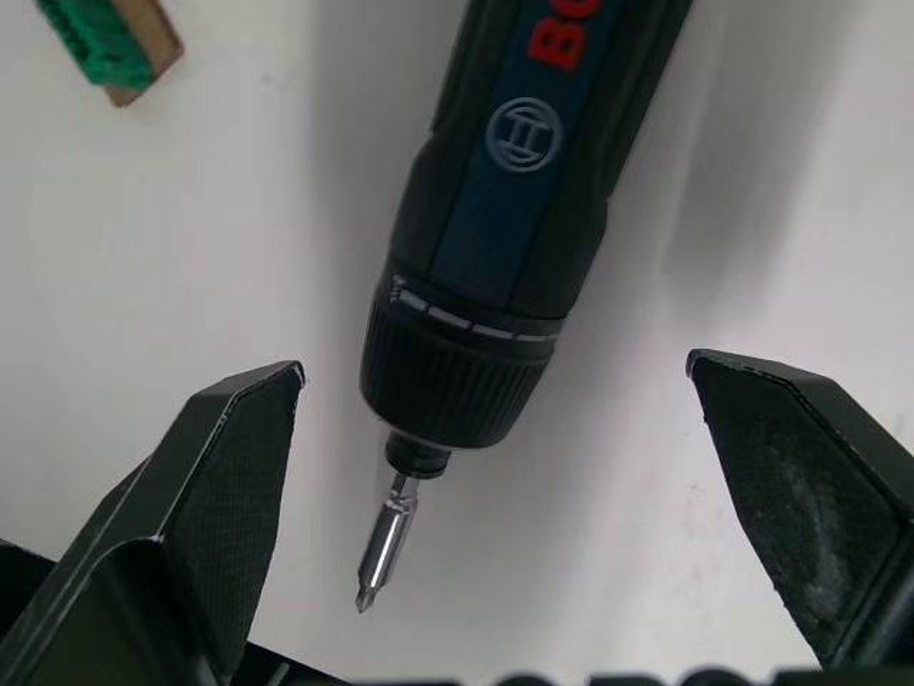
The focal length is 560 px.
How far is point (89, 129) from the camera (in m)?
0.155
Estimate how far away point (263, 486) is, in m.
0.083
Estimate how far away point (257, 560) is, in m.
0.079
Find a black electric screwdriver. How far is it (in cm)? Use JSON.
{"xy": [550, 82], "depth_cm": 9.0}
